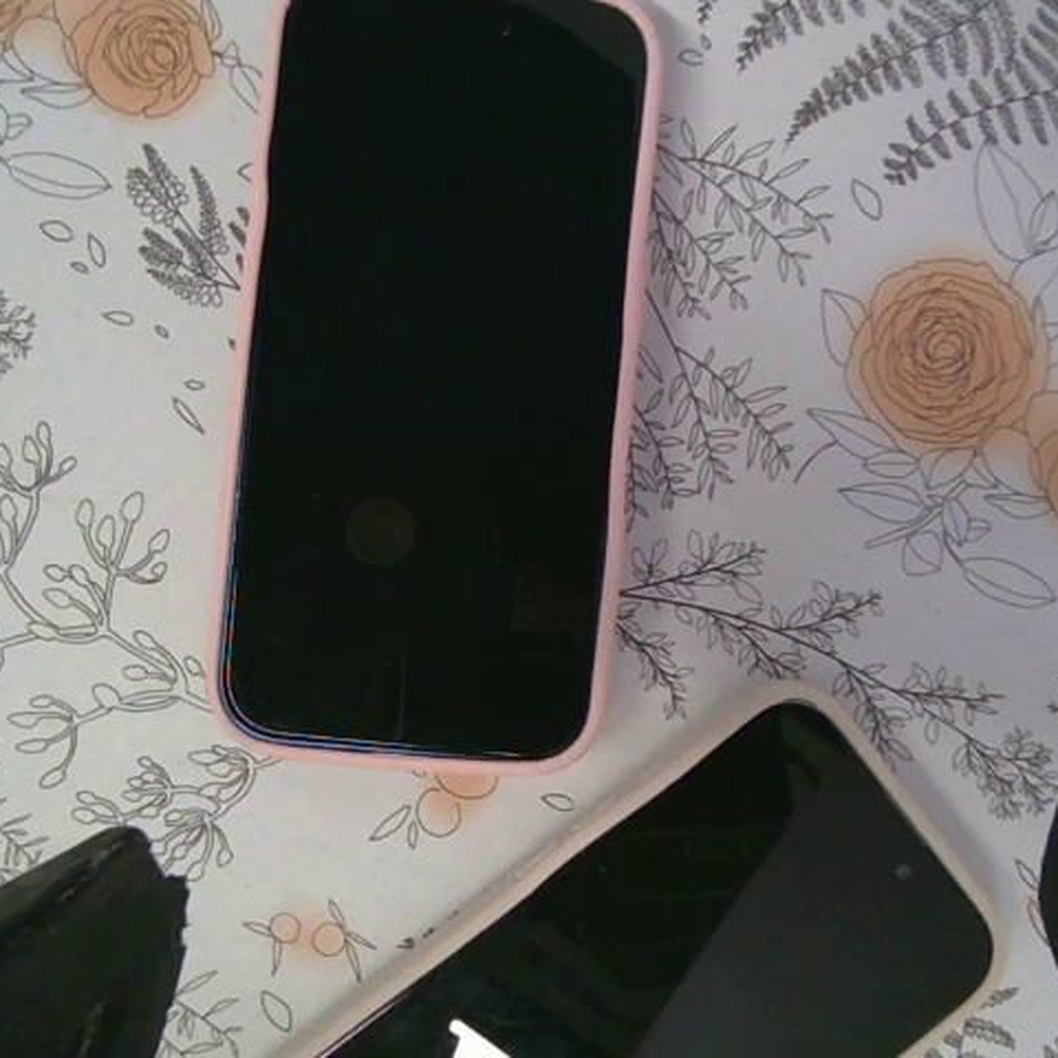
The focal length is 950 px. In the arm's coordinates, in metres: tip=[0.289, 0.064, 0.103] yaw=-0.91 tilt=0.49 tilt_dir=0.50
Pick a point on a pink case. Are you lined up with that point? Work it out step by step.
Pink case: at (563, 759)
Going straight down, the gripper lands at: (597, 735)
Offset right in the picture ≈ -0.006 m
Offset up in the picture ≈ -0.004 m
Picture right, in the arm's axes = (cos(yaw), sin(yaw)) = (cos(-0.91), sin(-0.91)) = (0.614, -0.790)
Picture up, in the arm's axes = (-sin(yaw), cos(yaw)) = (0.790, 0.614)
Move = offset right × picture right + offset up × picture up = -0.006 × (0.614, -0.790) + (-0.004) × (0.790, 0.614) = (-0.007, 0.002) m
Target = tip + move = (0.289, 0.064) + (-0.007, 0.002) = (0.282, 0.066) m
Length of the move = √((-0.007)² + 0.002²) = 0.007 m
Lined up (within 0.02 m)? 0.007 < 0.02, so yes
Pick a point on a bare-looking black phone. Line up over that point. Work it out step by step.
Bare-looking black phone: at (428, 479)
Going straight down, the gripper lands at: (597, 735)
Offset right in the picture ≈ -0.032 m
Offset up in the picture ≈ 0.049 m
Picture right, in the arm's axes = (cos(yaw), sin(yaw)) = (cos(-0.91), sin(-0.91)) = (0.614, -0.790)
Picture up, in the arm's axes = (-sin(yaw), cos(yaw)) = (0.790, 0.614)
Move = offset right × picture right + offset up × picture up = -0.032 × (0.614, -0.790) + 0.049 × (0.790, 0.614) = (0.019, 0.055) m
Target = tip + move = (0.289, 0.064) + (0.019, 0.055) = (0.308, 0.119) m
Length of the move = √(0.019² + 0.055²) = 0.058 m
Lined up to begin with (within 0.02 m)? 0.058 ≥ 0.02, so no
